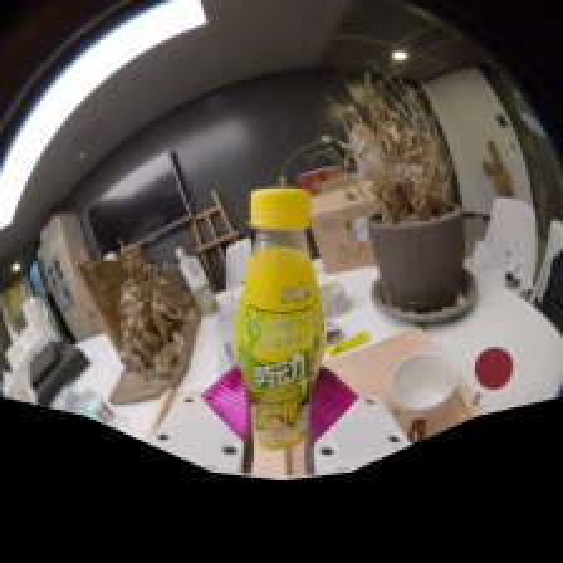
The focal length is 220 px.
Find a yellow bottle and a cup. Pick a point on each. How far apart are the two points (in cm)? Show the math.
Yellow bottle: pixel (280, 322), depth ~ 9.8 cm
Cup: pixel (423, 388), depth ~ 23.8 cm
Difference in the image plane ~ 24.6 cm
Depth difference = 23.8 - 9.8 = 14.0 cm
Straight-line distance = sqrt(difference in the image plane**2 + depth difference**2) = sqrt(24.6**2 + 14.0**2) = 28.3 cm
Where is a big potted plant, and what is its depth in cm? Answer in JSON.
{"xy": [410, 182], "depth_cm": 34.6}
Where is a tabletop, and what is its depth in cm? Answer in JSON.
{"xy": [355, 317], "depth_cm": 49.2}
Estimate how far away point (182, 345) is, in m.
0.55
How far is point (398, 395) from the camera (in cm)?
22.8
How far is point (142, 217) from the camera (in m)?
2.11
